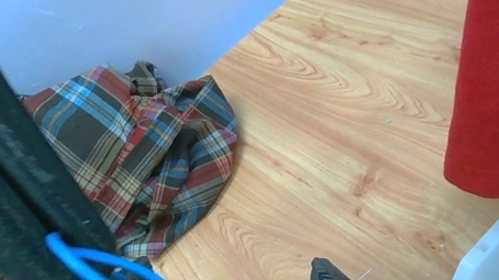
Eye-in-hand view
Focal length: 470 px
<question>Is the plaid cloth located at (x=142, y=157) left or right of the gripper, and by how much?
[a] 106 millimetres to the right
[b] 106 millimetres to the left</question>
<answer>[b]</answer>
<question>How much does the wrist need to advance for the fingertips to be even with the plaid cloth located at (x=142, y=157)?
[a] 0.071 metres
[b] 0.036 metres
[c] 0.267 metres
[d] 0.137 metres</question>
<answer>[c]</answer>
